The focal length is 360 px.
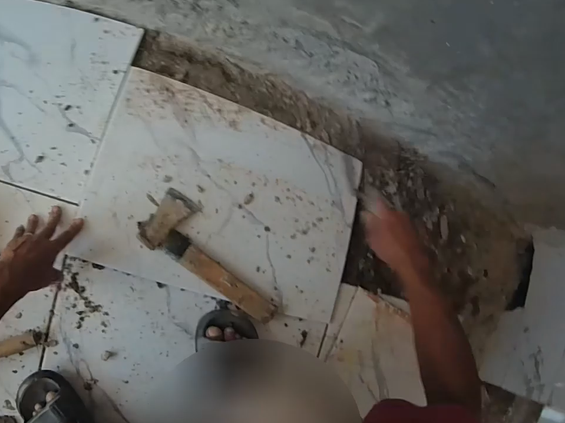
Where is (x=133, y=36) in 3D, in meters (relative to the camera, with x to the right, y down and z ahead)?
(-0.250, -0.321, 0.558)

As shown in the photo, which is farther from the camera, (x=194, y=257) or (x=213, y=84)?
(x=213, y=84)

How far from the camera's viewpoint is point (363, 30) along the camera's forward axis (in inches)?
17.52

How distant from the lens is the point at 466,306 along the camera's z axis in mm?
1039

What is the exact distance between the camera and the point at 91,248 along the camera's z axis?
49.8cm

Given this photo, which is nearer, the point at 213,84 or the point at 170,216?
the point at 170,216

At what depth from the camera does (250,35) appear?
1.779 feet

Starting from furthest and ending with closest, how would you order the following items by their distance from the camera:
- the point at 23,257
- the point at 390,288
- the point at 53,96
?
the point at 390,288, the point at 53,96, the point at 23,257

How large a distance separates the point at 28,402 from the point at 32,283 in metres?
0.244

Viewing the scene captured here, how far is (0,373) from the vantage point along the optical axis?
0.415 metres

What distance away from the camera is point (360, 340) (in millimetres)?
745

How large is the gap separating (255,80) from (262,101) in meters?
0.046

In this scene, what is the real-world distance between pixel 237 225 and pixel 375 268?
0.346 m

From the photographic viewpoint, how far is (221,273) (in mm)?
571

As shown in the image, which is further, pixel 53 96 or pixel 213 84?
pixel 213 84

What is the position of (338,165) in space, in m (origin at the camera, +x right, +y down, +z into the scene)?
(0.117, -0.094, 0.740)

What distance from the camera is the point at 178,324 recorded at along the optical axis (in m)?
0.567

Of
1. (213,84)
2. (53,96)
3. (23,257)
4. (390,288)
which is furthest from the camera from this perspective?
(390,288)

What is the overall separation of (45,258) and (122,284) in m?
0.150

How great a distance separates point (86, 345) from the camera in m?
0.493

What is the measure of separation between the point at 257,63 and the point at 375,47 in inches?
9.80

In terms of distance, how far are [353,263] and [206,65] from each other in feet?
1.620

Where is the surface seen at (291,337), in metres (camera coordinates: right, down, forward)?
(0.026, 0.239, 0.667)
